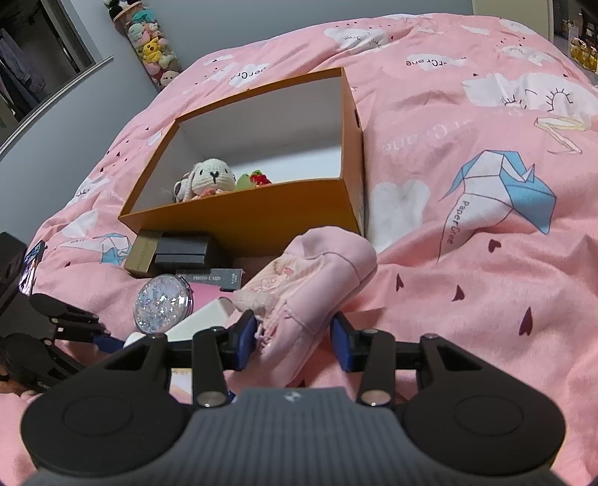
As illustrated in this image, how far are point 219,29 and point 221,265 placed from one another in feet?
7.116

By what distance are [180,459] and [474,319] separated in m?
0.148

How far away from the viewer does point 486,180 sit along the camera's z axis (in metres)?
0.180

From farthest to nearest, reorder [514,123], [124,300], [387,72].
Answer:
[387,72] → [124,300] → [514,123]

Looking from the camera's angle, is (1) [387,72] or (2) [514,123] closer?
(2) [514,123]

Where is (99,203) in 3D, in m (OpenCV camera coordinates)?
(-0.367, -0.092, 0.432)

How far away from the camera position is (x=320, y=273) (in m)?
0.133

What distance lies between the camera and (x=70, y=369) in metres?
0.152

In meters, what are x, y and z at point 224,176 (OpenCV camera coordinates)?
(-0.093, -0.100, 0.356)

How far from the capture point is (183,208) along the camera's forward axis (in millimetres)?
280

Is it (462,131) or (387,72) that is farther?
(387,72)

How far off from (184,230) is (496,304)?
31.8cm

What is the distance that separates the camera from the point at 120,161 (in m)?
0.626

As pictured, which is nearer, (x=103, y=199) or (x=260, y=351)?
(x=260, y=351)

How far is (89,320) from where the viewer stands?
233 mm

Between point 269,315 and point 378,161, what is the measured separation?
24.8 cm

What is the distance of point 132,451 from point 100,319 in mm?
296

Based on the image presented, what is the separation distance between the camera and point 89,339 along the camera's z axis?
215 mm

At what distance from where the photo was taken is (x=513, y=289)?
0.392 feet

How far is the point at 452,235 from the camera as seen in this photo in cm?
19.2

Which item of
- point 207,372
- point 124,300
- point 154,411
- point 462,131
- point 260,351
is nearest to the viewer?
point 154,411

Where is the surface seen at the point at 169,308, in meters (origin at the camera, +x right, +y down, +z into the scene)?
(-0.124, 0.056, 0.255)

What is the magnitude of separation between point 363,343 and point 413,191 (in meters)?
0.212
